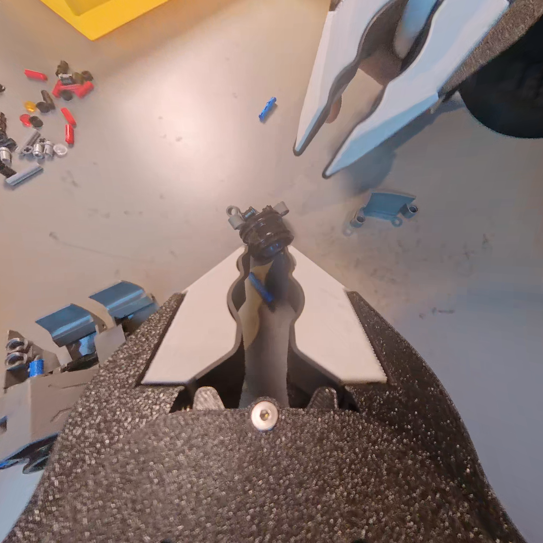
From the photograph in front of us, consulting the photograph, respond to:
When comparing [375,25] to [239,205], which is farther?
[239,205]

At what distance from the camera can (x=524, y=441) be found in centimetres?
13.9

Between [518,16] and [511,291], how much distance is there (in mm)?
158

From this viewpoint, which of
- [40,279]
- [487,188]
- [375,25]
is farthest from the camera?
[487,188]

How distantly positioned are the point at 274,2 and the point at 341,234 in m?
0.270

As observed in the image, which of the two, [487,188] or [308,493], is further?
[487,188]

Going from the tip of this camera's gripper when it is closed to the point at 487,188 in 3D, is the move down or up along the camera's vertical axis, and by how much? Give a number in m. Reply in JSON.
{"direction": "up", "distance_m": 0.055}

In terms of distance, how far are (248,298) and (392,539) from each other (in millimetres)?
126

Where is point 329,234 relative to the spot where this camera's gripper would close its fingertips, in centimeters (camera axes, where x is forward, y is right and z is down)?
(1.9, 4.3, -1.4)

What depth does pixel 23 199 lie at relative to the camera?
16.4 cm

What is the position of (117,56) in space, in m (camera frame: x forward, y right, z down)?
(0.207, -0.140, -0.195)

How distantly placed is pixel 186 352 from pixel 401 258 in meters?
0.161

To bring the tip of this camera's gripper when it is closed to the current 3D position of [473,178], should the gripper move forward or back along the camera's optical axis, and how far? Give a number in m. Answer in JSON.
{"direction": "forward", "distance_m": 0.039}

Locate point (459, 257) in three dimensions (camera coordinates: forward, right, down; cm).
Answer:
(17.2, 14.2, -1.1)

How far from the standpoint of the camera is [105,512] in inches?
1.54

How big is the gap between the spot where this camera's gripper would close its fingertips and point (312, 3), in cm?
29.0

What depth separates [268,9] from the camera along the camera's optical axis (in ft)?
0.776

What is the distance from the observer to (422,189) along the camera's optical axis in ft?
0.612

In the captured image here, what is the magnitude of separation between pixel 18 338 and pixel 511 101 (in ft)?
1.283

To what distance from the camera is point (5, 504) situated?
4.62 inches

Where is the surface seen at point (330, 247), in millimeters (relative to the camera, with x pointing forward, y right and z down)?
(168, 43, -17)

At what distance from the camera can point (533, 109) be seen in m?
0.194

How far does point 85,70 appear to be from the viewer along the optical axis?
200mm

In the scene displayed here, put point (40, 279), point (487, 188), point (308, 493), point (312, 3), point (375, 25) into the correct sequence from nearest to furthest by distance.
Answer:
point (308, 493) < point (375, 25) < point (40, 279) < point (487, 188) < point (312, 3)

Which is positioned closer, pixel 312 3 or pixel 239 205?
pixel 239 205

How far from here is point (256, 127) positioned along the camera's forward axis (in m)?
0.195

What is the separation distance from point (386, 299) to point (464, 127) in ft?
0.604
